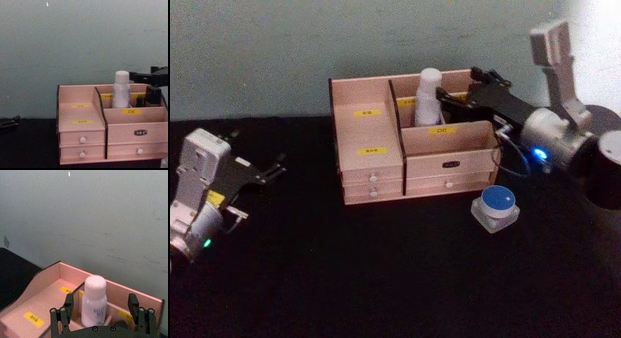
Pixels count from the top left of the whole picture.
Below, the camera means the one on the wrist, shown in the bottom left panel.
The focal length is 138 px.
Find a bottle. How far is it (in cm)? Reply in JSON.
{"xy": [95, 301], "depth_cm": 22.2}
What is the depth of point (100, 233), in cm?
37.6
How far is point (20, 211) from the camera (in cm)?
56.8
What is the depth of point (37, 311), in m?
0.29
